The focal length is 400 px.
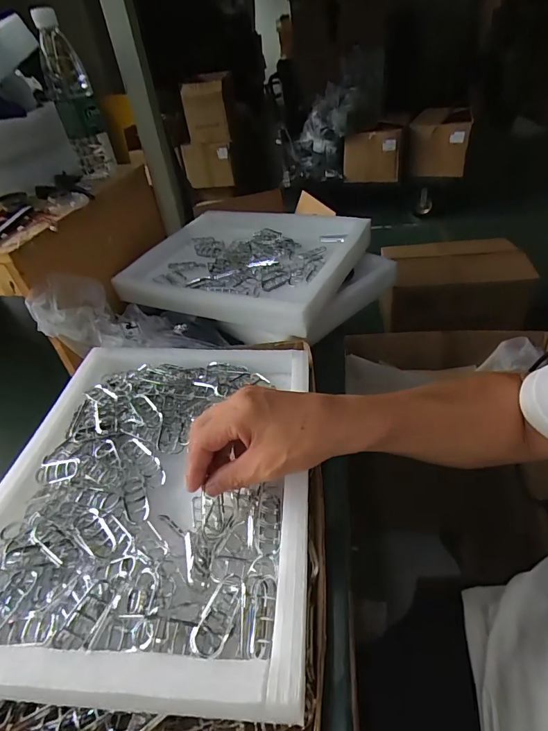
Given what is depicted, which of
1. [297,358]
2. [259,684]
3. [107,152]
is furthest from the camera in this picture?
[107,152]

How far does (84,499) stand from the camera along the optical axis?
0.361 m

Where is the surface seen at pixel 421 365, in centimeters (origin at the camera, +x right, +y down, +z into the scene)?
(43.2, 0.1, 117.1)

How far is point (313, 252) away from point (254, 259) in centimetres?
9.6

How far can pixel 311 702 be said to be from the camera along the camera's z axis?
0.907ft

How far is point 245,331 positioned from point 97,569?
0.359 metres

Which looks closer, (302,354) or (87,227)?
(302,354)

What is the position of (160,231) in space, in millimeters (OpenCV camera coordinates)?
(-223, -265, 787)

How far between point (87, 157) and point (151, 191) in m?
0.129

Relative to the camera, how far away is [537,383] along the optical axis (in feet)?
1.198

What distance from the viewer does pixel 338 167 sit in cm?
252.1

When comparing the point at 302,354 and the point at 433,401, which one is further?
the point at 302,354

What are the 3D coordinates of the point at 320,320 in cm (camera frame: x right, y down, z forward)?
(6.8, -6.7, 59.1)

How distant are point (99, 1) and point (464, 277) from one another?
1.404 m

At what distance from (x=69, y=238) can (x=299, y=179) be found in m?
2.453

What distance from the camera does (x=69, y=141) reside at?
0.651 metres

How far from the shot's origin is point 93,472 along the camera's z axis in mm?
381

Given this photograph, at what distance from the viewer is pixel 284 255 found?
0.645m

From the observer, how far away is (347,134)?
2310mm

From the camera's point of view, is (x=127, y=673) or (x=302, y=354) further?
(x=302, y=354)

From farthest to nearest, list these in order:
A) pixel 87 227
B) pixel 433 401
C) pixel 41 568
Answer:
pixel 87 227 > pixel 433 401 > pixel 41 568

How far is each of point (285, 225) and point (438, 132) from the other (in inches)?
77.01

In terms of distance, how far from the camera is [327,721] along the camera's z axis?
281mm
